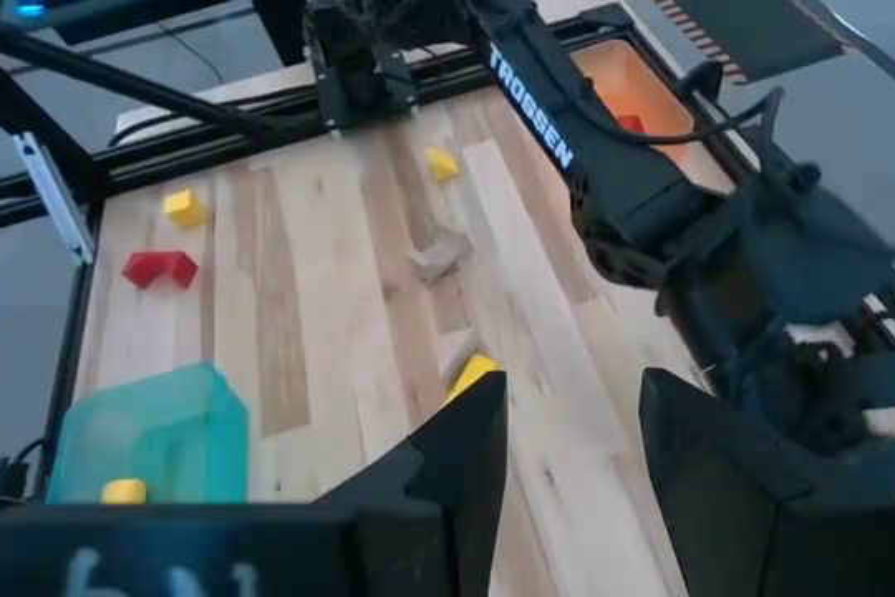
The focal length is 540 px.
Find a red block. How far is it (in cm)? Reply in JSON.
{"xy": [149, 264], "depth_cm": 58.7}
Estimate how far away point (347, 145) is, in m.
0.710
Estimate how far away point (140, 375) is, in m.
0.537
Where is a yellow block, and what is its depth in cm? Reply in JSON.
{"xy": [183, 209], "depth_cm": 62.9}
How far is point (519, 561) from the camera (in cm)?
41.3
